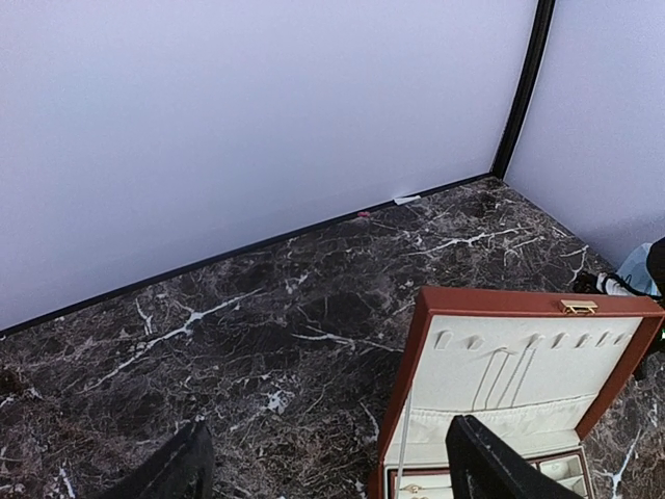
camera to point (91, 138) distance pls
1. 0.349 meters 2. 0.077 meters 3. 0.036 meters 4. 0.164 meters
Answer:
1
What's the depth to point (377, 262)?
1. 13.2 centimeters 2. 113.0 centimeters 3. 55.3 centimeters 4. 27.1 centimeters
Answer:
3
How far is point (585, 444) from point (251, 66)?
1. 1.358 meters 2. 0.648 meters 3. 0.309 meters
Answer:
2
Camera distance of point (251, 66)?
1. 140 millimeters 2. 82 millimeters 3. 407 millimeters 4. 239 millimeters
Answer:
3
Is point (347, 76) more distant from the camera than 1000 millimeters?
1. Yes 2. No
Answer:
2
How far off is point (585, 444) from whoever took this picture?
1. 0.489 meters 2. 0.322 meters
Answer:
2
